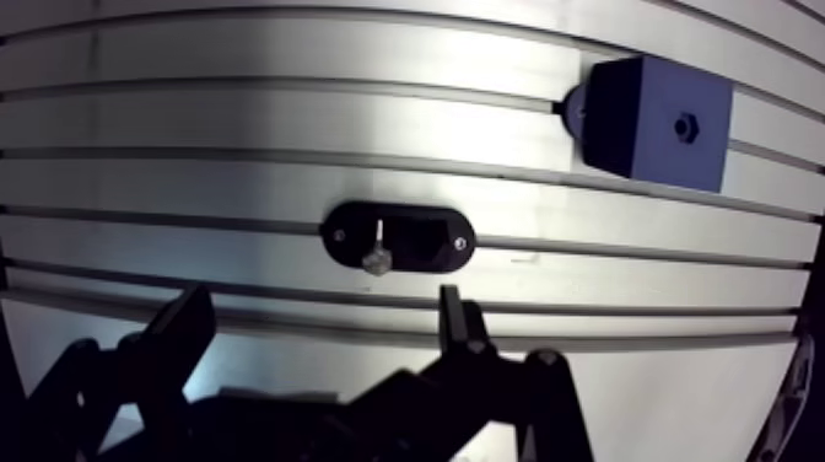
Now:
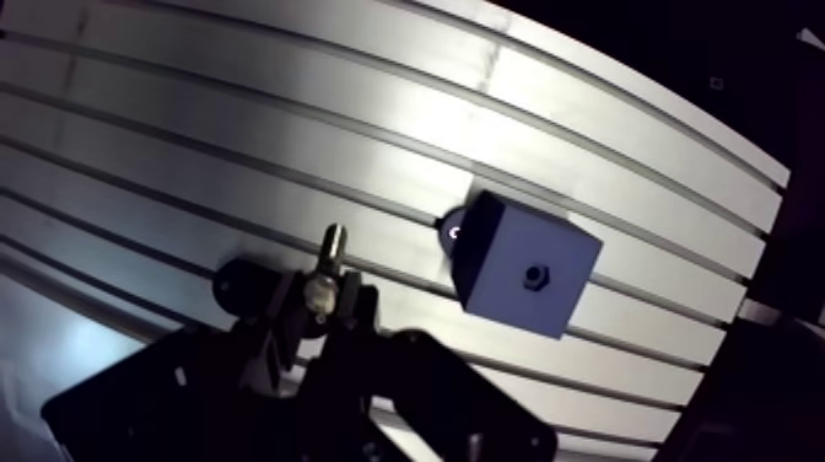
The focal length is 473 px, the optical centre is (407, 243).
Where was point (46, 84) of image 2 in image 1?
[65, 73]
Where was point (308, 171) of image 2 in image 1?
[409, 79]
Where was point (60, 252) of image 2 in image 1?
[120, 260]
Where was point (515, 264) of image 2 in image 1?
[665, 119]
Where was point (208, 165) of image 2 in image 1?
[287, 101]
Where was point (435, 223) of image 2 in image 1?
[554, 108]
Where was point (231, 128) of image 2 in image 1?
[307, 53]
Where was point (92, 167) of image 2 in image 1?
[141, 147]
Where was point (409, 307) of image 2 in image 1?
[546, 208]
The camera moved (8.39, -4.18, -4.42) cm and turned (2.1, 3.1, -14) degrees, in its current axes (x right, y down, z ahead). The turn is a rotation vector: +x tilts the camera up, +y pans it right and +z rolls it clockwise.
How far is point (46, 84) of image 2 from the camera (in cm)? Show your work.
In image 1: (65, 73)
Lens distortion: too large to triangulate
Estimated depth ≈ 31.4 cm
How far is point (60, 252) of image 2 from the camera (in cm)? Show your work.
In image 1: (120, 260)
Lens distortion: too large to triangulate
Estimated depth ≈ 35.5 cm
